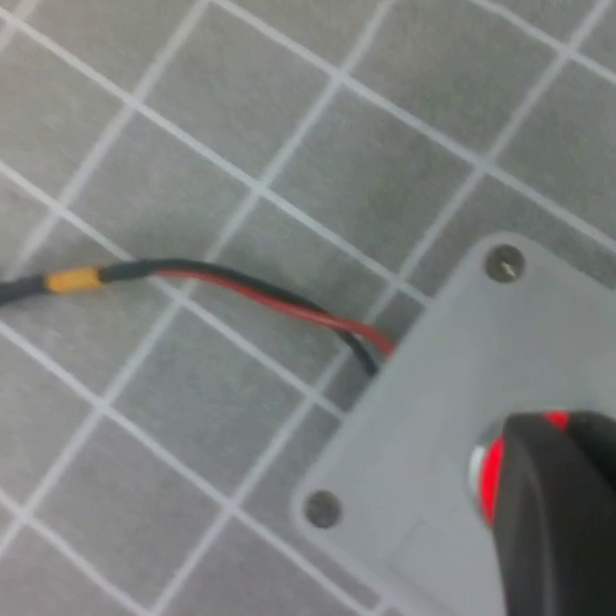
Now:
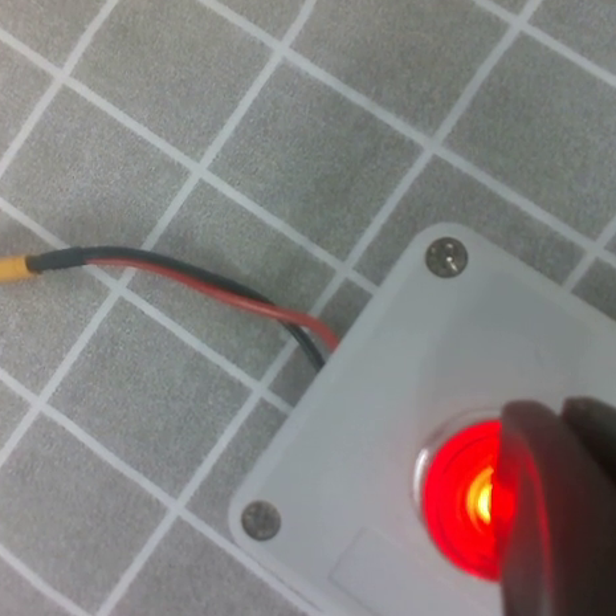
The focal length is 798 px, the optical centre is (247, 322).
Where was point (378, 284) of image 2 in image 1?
[430, 295]
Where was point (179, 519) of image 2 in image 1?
[233, 518]
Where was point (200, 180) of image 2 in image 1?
[261, 198]
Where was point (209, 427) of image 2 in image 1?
[265, 431]
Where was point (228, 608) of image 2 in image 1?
[280, 609]
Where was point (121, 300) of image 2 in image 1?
[182, 309]
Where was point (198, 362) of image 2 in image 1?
[254, 368]
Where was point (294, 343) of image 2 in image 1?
[348, 351]
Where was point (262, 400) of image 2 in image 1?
[315, 405]
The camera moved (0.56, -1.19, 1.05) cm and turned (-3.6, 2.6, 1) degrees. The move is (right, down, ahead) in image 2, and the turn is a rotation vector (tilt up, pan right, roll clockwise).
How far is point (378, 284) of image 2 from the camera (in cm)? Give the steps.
In image 1: (430, 295)
Lens distortion: small
With the camera's turn undone = (430, 295) rotated by (3.6, -2.6, -1) degrees = (392, 242)
Parallax in y = 242 - 284 = -42 px
Pixels from centre = 242 - 322 = -80 px
Depth = (focal length * move down - pixels from centre * move ahead) / parallax = (798 * (-1.19) - (-80) * 1.05) / (-42) = (-949.62 - (-84)) / (-42) = -865.62 / (-42) = 20.6 cm
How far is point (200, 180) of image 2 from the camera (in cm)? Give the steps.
In image 1: (261, 198)
Lens distortion: small
With the camera's turn undone = (261, 198) rotated by (3.6, -2.6, -1) degrees = (222, 146)
Parallax in y = 146 - 180 = -34 px
Pixels from centre = 146 - 322 = -176 px
Depth = (focal length * move down - pixels from centre * move ahead) / parallax = (798 * (-1.19) - (-176) * 1.05) / (-34) = (-949.62 - (-184.8)) / (-34) = -764.82 / (-34) = 22.5 cm
